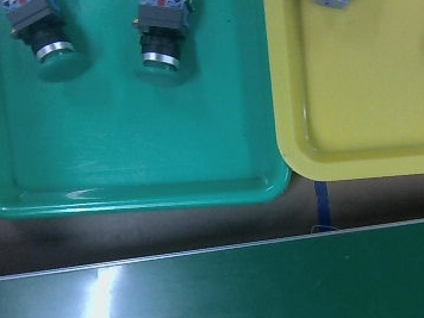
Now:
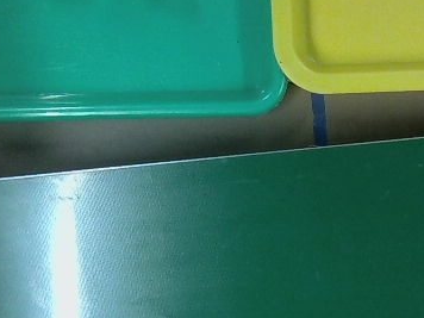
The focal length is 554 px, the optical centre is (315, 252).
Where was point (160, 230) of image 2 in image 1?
[177, 316]
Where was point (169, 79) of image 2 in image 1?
[183, 171]
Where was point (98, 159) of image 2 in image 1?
[119, 247]
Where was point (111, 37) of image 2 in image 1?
[129, 137]
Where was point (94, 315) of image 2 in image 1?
out of view
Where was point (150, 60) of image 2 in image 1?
[165, 155]
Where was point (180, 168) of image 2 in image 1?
[195, 259]
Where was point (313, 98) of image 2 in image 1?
[316, 183]
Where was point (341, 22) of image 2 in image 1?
[339, 113]
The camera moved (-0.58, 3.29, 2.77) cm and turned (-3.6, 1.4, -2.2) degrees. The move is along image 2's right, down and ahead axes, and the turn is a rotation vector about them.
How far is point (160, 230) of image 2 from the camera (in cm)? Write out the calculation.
Match in image 1: (177, 316)
Lens distortion: small
With the camera's turn undone = (177, 316) rotated by (3.6, -1.4, 2.2) degrees = (162, 276)
Parallax in y = 276 - 230 = 46 px
Pixels from centre = 276 - 252 = 24 px
Depth = (focal length × move down - pixels from centre × move ahead) / parallax = (554 × 3.29 - 24 × 2.77) / 46 = (1822.66 - 66.48) / 46 = 1756.18 / 46 = 38.2 cm
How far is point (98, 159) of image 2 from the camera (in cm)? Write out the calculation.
Match in image 1: (119, 247)
Lens distortion: small
With the camera's turn undone = (119, 247) rotated by (3.6, -1.4, 2.2) degrees = (104, 204)
Parallax in y = 204 - 159 = 45 px
Pixels from centre = 204 - 252 = -48 px
Depth = (focal length × move down - pixels from centre × move ahead) / parallax = (554 × 3.29 - (-48) × 2.77) / 45 = (1822.66 - (-132.96)) / 45 = 1955.62 / 45 = 43.5 cm
